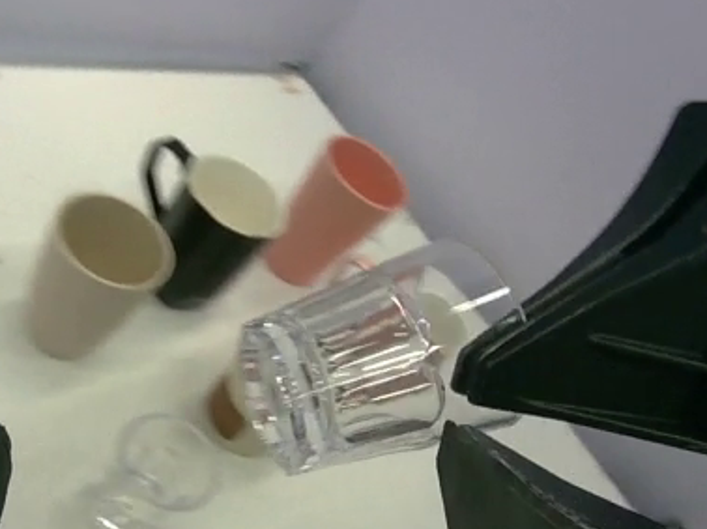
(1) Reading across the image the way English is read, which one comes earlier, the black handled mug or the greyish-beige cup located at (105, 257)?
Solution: the greyish-beige cup
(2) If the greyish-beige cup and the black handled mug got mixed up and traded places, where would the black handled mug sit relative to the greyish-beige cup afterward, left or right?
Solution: left
